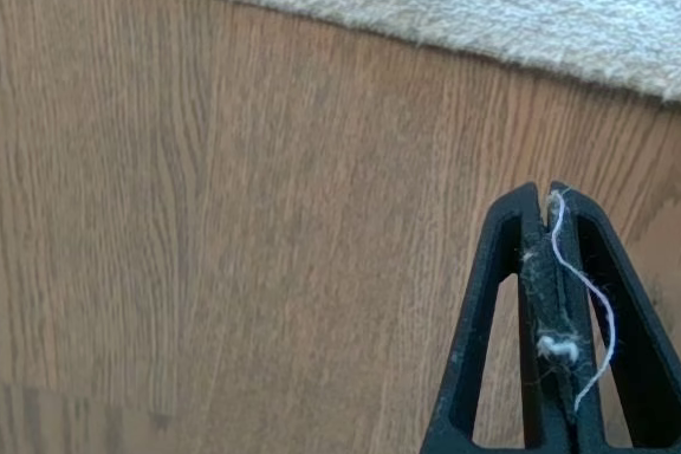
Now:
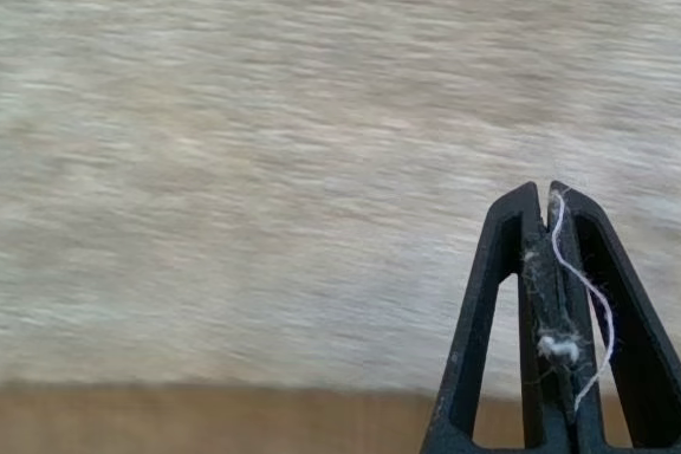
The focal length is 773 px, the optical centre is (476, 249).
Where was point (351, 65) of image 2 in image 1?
out of view
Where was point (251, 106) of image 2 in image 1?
out of view
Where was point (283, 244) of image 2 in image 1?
out of view
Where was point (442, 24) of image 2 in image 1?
out of view
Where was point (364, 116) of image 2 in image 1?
out of view
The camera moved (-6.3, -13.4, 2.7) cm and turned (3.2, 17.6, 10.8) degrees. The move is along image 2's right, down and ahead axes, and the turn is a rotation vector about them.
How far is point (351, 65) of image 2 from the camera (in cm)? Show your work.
In image 1: out of view, so can't triangulate
Depth by eye ≈ 32.9 cm
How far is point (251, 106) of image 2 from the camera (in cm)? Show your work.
In image 1: out of view, so can't triangulate
Depth by eye ≈ 32.1 cm
